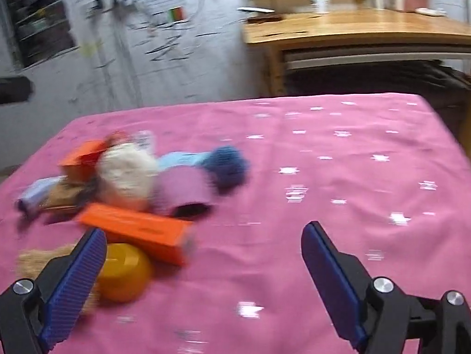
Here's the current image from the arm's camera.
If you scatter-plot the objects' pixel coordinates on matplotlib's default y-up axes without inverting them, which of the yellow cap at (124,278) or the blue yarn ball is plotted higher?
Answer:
the yellow cap
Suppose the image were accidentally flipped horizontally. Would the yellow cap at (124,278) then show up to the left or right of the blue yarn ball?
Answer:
right
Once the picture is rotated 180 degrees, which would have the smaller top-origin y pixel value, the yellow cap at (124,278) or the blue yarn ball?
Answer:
the yellow cap
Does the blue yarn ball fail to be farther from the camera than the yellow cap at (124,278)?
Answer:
no
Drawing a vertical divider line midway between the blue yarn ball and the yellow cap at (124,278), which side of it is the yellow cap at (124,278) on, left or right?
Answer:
left
